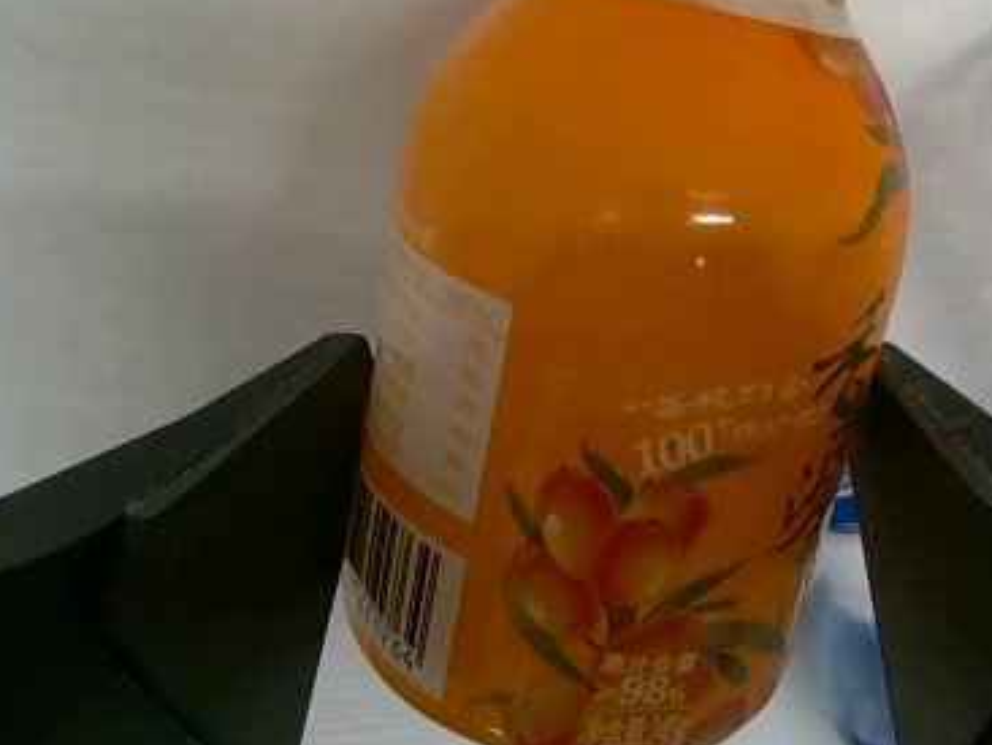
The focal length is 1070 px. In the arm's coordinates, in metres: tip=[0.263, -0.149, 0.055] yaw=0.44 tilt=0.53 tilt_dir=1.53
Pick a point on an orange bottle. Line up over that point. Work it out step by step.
Orange bottle: pixel (638, 315)
Spot straight below the gripper: (605, 362)
Offset right in the picture ≈ -0.005 m (as if seen from straight overhead; perspective puts the point's pixel right of the landing spot)
Offset up in the picture ≈ 0.027 m
Picture right, in the arm's axes = (cos(yaw), sin(yaw)) = (cos(0.44), sin(0.44)) = (0.905, 0.426)
Picture up, in the arm's axes = (-sin(yaw), cos(yaw)) = (-0.426, 0.905)
Move = offset right * picture right + offset up * picture up = -0.005 * (0.905, 0.426) + 0.027 * (-0.426, 0.905) = (-0.016, 0.022) m
Goal = tip + move = (0.263, -0.149) + (-0.016, 0.022) = (0.247, -0.127) m
Distance to move = sqrt((-0.016)^2 + 0.022^2) = 0.027 m
Already lined up (within 0.02 m)? 0.027 >= 0.02, so no
